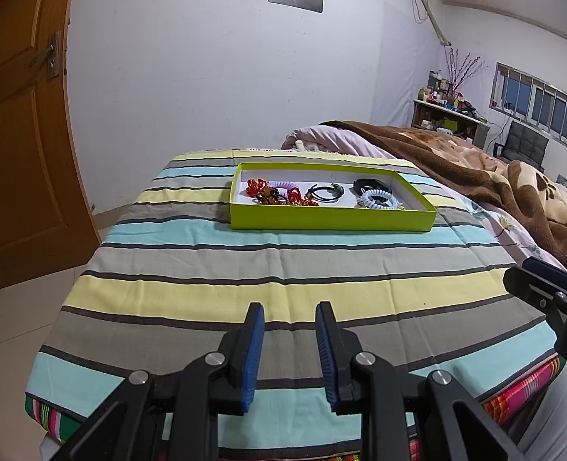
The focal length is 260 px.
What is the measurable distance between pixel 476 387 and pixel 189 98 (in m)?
1.433

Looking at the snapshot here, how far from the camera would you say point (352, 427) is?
12.1cm

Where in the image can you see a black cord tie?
(326, 192)

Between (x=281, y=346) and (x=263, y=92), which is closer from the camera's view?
(x=281, y=346)

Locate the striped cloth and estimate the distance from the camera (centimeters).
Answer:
(275,265), 25.3 centimeters

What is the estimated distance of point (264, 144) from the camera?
1.510m

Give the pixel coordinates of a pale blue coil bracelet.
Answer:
(379,199)

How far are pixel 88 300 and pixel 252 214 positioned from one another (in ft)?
0.668

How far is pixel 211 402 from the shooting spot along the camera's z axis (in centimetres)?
5.9

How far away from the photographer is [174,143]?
1.213 metres

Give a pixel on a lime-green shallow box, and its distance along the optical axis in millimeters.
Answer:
(330,220), 301 millimeters

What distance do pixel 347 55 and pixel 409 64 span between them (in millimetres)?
823

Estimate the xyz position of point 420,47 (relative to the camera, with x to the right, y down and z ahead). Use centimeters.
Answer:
(129.7, -178.3, 172.7)

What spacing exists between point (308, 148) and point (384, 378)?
2.744ft

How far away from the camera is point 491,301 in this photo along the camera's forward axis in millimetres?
213

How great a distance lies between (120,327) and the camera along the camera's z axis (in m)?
0.172

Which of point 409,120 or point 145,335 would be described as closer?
point 145,335

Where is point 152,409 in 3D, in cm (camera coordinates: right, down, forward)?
(-4.0, 5.3, 5.5)

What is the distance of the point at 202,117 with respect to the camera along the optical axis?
1.223 meters

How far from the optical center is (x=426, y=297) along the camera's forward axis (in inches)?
8.71

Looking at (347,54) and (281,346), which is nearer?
(281,346)

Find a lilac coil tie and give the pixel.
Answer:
(286, 185)
